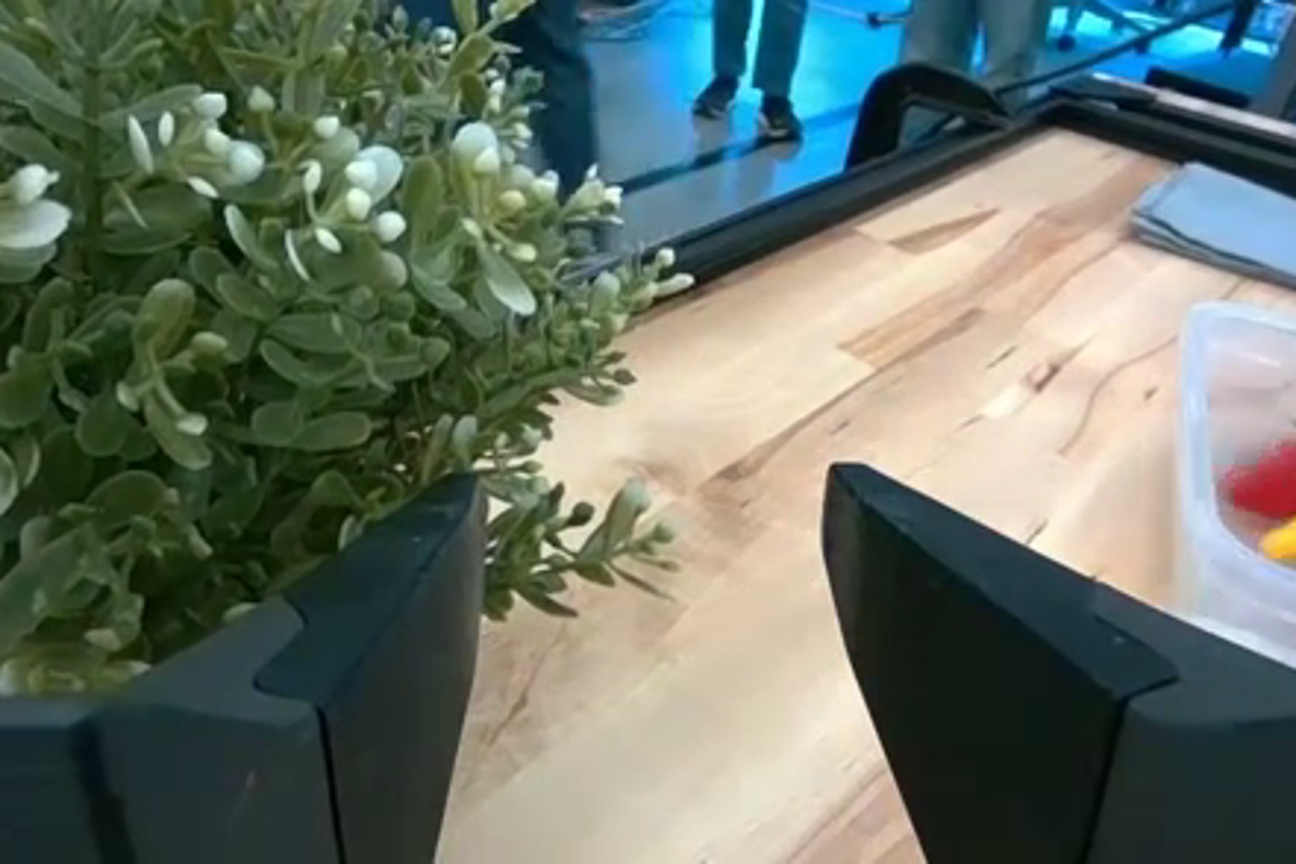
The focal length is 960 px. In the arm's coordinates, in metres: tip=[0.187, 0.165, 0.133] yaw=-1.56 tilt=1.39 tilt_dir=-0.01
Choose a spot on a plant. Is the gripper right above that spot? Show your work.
Plant: pixel (98, 277)
Where the gripper would land: below the image
Error right in the image ≈ -0.068 m
Error up in the image ≈ 0.018 m
Image right, in the arm's axes = (cos(yaw), sin(yaw)) = (cos(-1.56), sin(-1.56)) = (0.011, -1.000)
Image up, in the arm's axes = (-sin(yaw), cos(yaw)) = (1.000, 0.011)
Move = error right × image right + error up × image up = -0.068 × (0.011, -1.000) + 0.018 × (1.000, 0.011) = (0.017, 0.068) m
Target = tip + move = (0.187, 0.165) + (0.017, 0.068) = (0.204, 0.233) m
Length of the move = √(0.017² + 0.068²) = 0.070 m
Lined up (within 0.02 m)? 0.070 ≥ 0.02, so no
